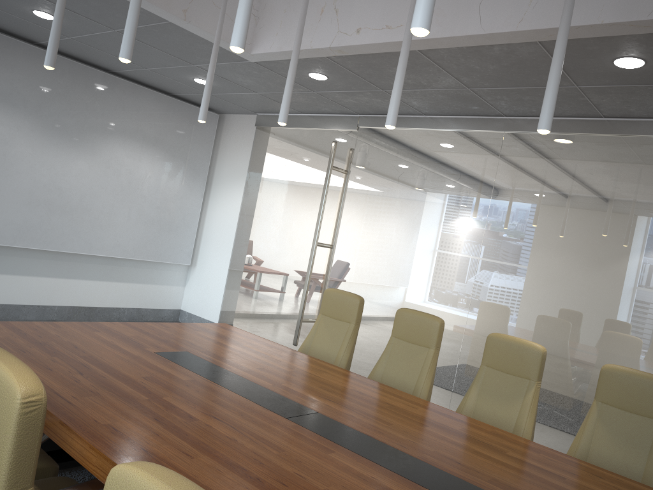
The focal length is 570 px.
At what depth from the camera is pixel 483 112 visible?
6.13 metres

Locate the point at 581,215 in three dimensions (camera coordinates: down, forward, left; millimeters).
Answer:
(-285, 5548, -2505)

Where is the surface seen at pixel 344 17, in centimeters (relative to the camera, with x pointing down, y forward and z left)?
(-197, 489, -16)

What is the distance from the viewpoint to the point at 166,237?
8.74 meters

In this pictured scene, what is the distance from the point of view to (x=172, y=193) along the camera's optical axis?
8688 millimetres

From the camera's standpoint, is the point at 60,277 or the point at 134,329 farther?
the point at 60,277

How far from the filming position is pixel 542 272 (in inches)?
225

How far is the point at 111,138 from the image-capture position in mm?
7813

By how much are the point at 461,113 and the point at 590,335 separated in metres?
2.72

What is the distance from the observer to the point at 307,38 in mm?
5146

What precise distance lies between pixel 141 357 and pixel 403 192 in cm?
418

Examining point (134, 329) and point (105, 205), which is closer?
point (134, 329)

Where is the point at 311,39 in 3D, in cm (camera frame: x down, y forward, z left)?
(-186, 511, 14)

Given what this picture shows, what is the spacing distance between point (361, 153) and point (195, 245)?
138 inches

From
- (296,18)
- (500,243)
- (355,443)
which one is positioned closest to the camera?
(355,443)

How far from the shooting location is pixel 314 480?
224 centimetres

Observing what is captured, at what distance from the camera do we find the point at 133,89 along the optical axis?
26.0ft

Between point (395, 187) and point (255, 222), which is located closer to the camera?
point (395, 187)

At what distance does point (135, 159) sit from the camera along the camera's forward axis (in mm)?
8133

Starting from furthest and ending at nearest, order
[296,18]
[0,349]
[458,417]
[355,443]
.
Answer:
[296,18] > [458,417] > [355,443] > [0,349]

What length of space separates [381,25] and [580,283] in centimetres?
308

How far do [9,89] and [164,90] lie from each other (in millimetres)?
2134

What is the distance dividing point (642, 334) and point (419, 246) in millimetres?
2472
